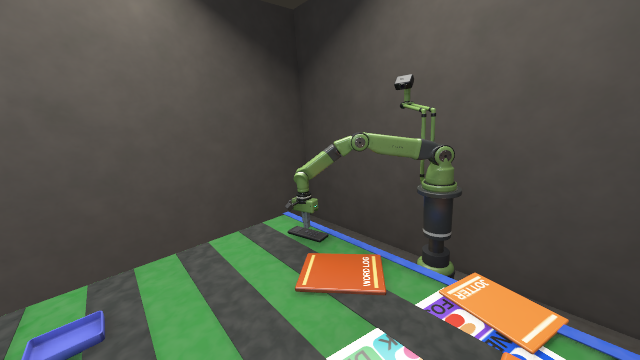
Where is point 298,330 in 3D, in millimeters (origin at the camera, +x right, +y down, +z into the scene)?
(-53, 372, 607)

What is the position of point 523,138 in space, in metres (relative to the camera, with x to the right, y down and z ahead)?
(1.227, -0.250, 1.479)

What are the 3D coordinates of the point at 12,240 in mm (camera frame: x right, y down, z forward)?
(-2018, 397, 1610)

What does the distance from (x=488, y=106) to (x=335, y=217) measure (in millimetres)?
1878

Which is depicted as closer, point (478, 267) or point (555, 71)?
point (555, 71)

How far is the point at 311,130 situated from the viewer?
2935 mm

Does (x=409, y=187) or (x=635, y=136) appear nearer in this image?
(x=635, y=136)

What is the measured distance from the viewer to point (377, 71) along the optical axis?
2.114 metres

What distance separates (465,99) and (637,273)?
1.273m

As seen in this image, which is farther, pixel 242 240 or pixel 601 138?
pixel 601 138

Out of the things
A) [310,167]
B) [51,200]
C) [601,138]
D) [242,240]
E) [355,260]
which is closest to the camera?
[355,260]

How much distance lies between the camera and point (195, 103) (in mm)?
2214

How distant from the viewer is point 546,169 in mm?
1431

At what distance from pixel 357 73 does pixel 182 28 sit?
1.549 m

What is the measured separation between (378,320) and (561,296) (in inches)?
64.69

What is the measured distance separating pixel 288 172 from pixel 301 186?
201.2cm

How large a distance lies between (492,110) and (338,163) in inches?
58.19

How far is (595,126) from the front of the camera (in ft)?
4.118

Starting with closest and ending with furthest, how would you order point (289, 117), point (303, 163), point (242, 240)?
point (242, 240) → point (289, 117) → point (303, 163)

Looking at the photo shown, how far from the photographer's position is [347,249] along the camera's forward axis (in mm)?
961

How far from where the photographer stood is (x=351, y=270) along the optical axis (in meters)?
0.802

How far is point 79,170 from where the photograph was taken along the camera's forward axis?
1775mm

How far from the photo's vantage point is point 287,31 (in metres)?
2.722
